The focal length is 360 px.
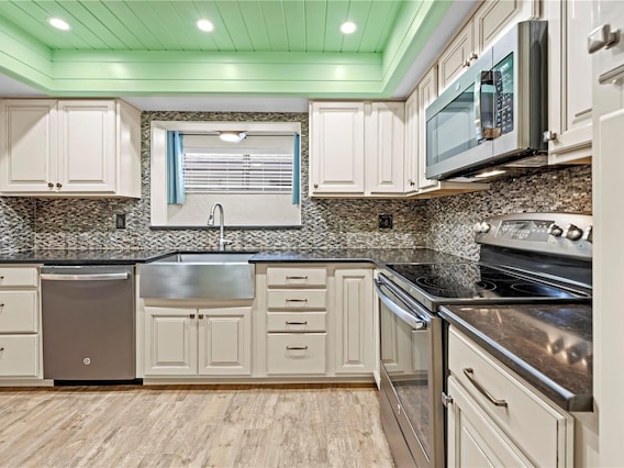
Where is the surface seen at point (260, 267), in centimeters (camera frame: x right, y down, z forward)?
(-35, 23, 252)

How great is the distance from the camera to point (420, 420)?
126 centimetres

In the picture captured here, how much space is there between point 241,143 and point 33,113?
1564 mm

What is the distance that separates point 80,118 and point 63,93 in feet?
0.63

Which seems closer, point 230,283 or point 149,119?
point 230,283

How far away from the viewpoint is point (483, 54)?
1401mm

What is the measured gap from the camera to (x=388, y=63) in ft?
8.03

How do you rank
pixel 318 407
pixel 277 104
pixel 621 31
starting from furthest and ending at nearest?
pixel 277 104
pixel 318 407
pixel 621 31

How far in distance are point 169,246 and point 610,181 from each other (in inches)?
122

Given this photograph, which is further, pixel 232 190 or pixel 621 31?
pixel 232 190

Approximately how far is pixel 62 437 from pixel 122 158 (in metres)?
1.87

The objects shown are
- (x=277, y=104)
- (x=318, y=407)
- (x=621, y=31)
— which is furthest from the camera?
(x=277, y=104)

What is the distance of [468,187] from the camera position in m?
2.08

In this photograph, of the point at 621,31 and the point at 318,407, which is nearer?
the point at 621,31

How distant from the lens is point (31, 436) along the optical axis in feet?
6.48

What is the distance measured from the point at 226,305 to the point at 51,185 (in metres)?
1.64

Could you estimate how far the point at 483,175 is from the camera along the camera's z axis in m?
1.75

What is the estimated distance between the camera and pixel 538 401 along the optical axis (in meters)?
0.67

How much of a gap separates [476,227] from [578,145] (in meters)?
1.08

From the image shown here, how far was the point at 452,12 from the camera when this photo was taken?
1.66 meters

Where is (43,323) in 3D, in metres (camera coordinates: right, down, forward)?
(-1.82, 0.61, 2.50)

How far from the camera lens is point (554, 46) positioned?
108 centimetres

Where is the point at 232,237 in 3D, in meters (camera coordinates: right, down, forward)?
(-0.69, 0.03, 3.17)
